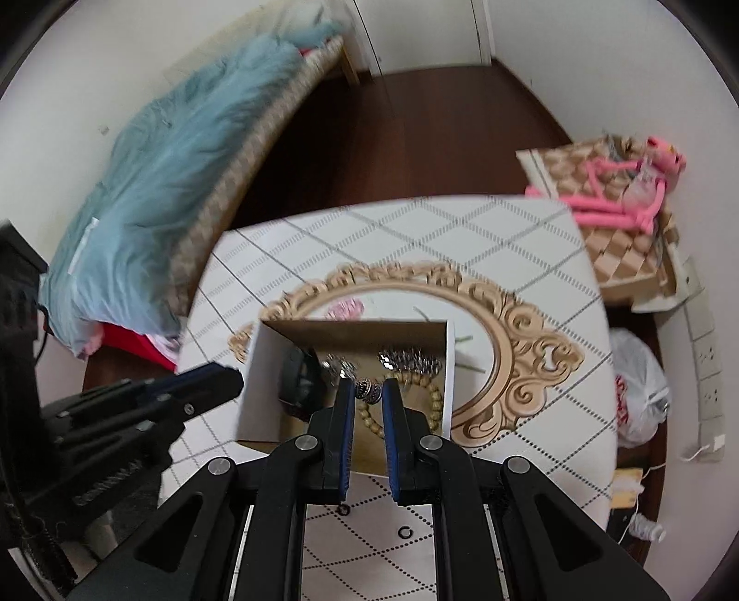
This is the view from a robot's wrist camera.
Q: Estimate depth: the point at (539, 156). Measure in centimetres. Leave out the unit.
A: 59.1
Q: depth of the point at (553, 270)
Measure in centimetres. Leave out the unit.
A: 26.6
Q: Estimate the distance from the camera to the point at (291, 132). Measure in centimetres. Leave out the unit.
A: 148.6
